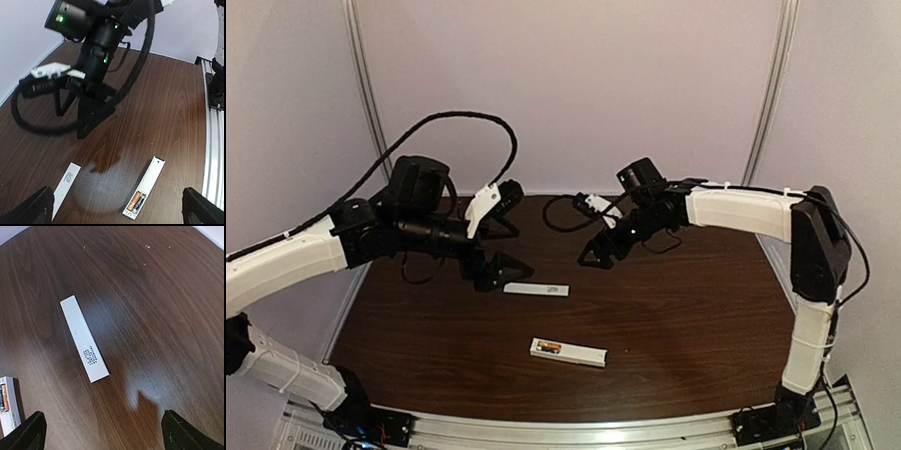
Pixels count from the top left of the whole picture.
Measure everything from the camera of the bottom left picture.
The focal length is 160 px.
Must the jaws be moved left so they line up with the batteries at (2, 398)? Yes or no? yes
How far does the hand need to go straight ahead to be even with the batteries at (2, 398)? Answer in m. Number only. 0.091
